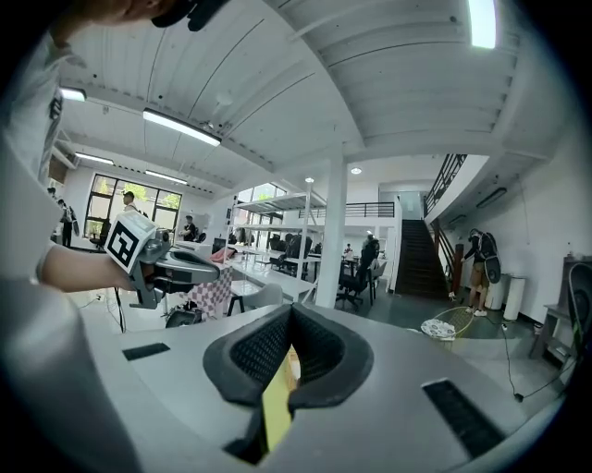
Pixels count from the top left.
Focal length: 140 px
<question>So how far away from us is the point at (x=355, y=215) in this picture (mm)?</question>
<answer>7262 mm</answer>
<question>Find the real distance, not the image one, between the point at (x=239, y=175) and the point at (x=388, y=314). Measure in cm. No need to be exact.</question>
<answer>455 cm</answer>
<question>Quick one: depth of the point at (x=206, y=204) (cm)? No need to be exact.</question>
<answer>508 cm</answer>
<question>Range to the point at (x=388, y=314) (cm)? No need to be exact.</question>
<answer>169 cm</answer>
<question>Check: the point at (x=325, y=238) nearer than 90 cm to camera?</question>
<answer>No</answer>
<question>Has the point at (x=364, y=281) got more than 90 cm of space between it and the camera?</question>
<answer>Yes</answer>
